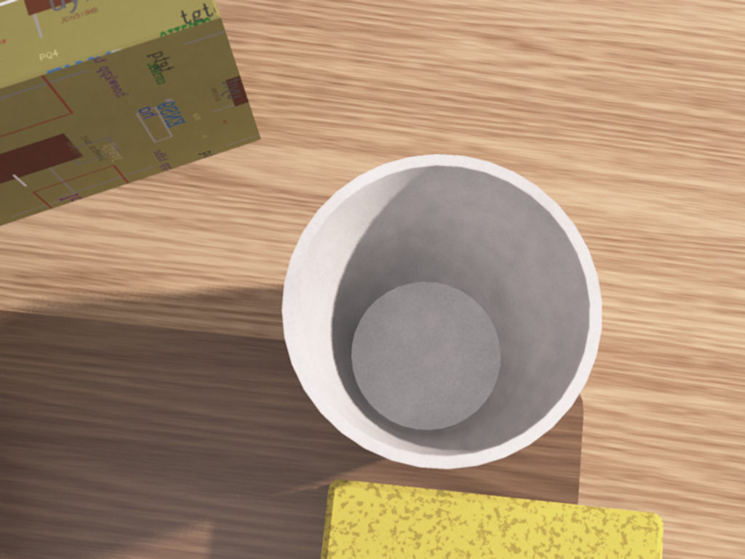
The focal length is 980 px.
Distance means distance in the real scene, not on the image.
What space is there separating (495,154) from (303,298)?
0.404ft

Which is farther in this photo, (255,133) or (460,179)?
(255,133)

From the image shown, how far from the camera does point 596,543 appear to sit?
0.290 m

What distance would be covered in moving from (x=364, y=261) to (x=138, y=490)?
0.110 meters

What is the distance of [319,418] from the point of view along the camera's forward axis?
1.084ft

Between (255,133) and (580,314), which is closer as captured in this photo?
(580,314)

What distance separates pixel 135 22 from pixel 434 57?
0.429 ft

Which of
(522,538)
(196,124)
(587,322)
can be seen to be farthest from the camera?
(196,124)

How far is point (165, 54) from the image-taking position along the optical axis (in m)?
0.271

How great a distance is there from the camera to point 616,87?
1.168 ft

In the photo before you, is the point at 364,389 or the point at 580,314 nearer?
the point at 580,314

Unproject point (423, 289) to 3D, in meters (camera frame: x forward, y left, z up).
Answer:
(0.336, -0.017, -0.003)

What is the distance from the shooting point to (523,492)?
32.5cm

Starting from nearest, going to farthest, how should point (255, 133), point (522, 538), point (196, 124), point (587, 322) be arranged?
point (587, 322) → point (522, 538) → point (196, 124) → point (255, 133)

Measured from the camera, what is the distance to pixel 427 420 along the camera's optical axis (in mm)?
326

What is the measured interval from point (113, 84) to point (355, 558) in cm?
15.4

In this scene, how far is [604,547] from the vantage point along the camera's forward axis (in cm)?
29.0

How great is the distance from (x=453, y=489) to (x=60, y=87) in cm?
17.5

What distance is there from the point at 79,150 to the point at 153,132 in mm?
24

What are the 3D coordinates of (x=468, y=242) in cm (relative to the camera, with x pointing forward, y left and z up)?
(29.7, -2.9, 1.1)

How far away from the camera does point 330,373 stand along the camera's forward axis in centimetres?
27.9

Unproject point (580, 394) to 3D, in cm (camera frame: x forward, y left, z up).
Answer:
(33.2, -7.0, -3.9)

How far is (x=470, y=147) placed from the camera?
0.351m
